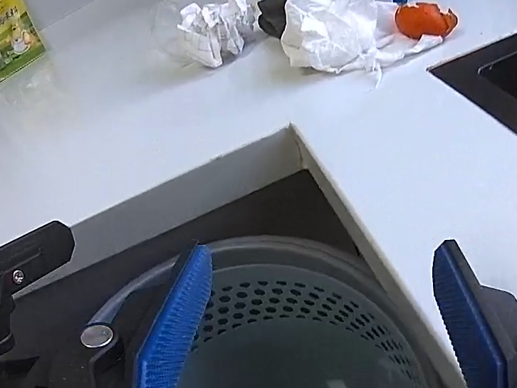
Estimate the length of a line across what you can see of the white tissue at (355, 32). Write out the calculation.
True size: about 10.7 cm
Opposite edges: (286, 21), (435, 45)
Size in the image = sqrt((435 - 286)^2 + (45 - 21)^2) = 151 px
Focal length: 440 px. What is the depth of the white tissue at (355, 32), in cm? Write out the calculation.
Depth = focal length * true size / size in the image = 440 * 10.7 / 151 = 31.2 cm
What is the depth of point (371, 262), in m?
0.196
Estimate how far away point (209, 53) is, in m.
0.352
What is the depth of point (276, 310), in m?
0.328
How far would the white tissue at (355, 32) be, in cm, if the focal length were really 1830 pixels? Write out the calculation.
Depth = focal length * true size / size in the image = 1830 * 10.7 / 151 = 129.7 cm
